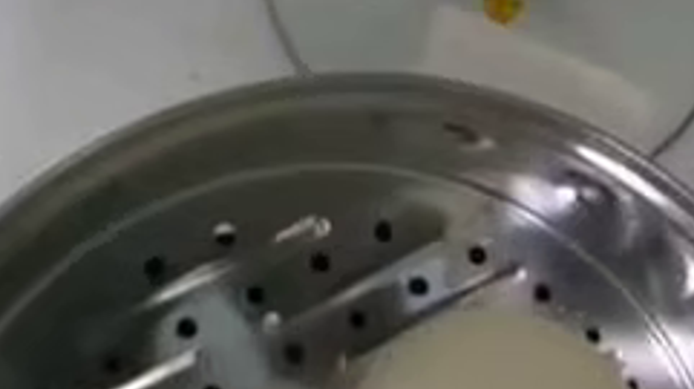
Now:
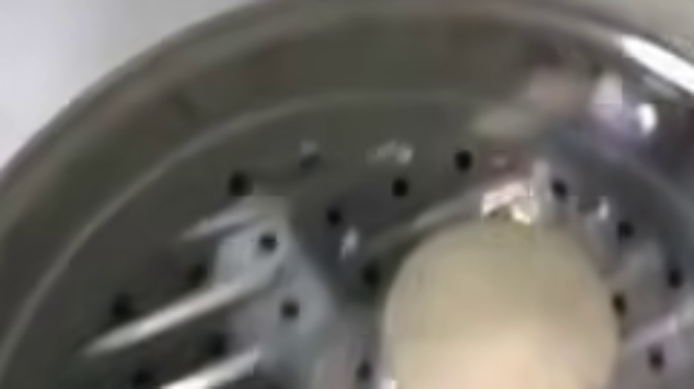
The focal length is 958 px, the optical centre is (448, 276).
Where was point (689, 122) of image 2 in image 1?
[603, 197]
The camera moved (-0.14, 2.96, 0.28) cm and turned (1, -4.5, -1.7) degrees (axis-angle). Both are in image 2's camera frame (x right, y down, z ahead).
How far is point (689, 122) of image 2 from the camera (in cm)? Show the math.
In image 1: (603, 197)
Lens distortion: small
Corrected for the turn = (603, 197) rotated by (-1, 4.5, 1.7) degrees = (683, 219)
Shift in y = 219 - 122 = 97 px
Pixels from centre = 219 - 276 = -57 px
Depth = (focal length * move down - pixels from centre * move ahead) / shift = (958 * 2.96 - (-57) * 0.28) / 97 = (2835.68 - (-15.96)) / 97 = 2851.64 / 97 = 29.4 cm
